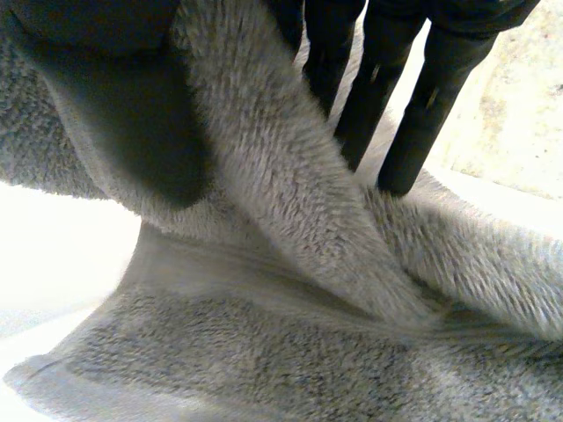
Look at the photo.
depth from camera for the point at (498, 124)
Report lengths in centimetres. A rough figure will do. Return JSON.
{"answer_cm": 52}

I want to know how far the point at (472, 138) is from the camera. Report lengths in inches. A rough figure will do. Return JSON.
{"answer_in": 22}

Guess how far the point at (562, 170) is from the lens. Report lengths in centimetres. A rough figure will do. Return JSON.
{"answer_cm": 49}

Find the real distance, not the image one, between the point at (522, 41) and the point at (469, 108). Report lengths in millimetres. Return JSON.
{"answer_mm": 106}

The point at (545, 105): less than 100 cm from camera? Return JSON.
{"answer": true}

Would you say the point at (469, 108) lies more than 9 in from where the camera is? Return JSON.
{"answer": true}

